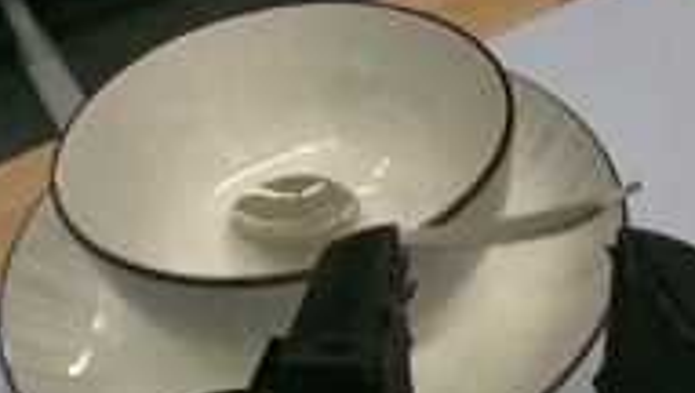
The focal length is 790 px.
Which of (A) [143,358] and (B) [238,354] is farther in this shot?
(A) [143,358]

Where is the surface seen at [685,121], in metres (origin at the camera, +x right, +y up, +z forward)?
(0.127, 0.028, 0.287)

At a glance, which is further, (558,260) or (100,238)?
(558,260)

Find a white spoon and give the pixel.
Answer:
(453,231)

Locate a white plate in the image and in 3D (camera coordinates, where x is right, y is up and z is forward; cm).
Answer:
[78, 362], at (-7.5, -4.7, 22.7)

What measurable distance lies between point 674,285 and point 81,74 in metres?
1.66

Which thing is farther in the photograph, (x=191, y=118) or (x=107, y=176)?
(x=191, y=118)

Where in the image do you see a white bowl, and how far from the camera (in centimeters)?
(282, 136), 25.2 centimeters

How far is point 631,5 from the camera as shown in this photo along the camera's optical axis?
0.35 m

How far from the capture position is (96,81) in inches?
63.27

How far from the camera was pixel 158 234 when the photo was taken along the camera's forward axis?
0.23 m

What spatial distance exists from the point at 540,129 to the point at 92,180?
0.446 feet

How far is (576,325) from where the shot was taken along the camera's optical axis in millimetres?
199

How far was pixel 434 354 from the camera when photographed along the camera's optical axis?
0.22 meters

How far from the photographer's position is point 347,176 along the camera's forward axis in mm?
253

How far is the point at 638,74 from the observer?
31.3 cm

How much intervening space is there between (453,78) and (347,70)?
3.7 cm

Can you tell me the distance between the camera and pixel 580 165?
0.785 feet

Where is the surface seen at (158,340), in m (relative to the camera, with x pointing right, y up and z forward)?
(-0.055, -0.043, 0.237)

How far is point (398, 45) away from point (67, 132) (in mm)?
94
